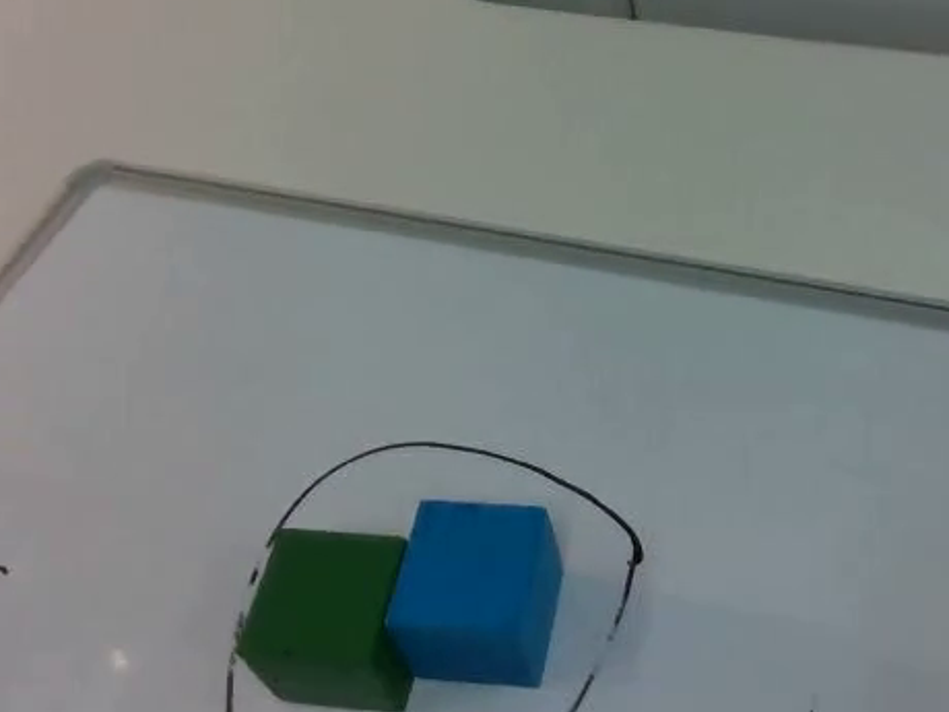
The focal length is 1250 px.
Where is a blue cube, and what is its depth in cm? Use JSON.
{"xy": [473, 603], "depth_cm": 43.9}
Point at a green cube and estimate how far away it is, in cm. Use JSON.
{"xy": [318, 646], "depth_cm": 43.7}
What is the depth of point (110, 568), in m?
0.529
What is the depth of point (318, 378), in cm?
58.2
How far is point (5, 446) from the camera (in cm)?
57.8
